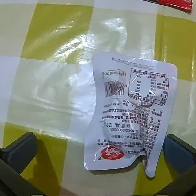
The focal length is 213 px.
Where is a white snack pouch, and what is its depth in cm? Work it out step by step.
Position in the image: (127, 112)
Endpoints: (123, 168), (136, 57)
Apparent size = √((136 - 123)² + (168 - 57)²) = 112 px
True size ≈ 8.4 cm
Depth = focal length × true size / apparent size = 213 × 8.4 / 112 = 16.0 cm
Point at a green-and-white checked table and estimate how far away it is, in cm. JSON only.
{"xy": [50, 27], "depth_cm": 17.4}
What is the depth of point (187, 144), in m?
0.117
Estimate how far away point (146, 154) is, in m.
0.143
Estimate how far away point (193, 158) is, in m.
0.102
